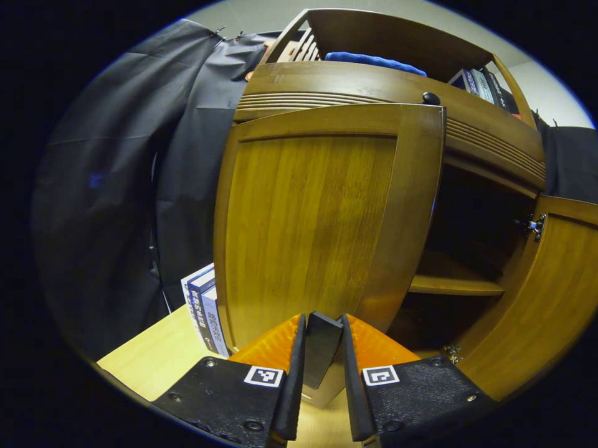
which one closer to camera, the point at (313, 267) or the point at (343, 117)?
The nearer one is the point at (343, 117).
Where along the depth axis is the point at (162, 290), counting from the camera?
Approximately 62.8 cm.
How much distance separates the camera from the point at (321, 247)?
Depth: 17.4 cm.
Roughly how far is the point at (162, 290) from the point at (326, 156) in the actual scene?
roughly 83.5 cm
the depth at the point at (303, 229)?
The camera is 18.5 cm from the point at (303, 229).
depth of the point at (326, 156)
The point at (326, 156) sits about 16.1 cm away.
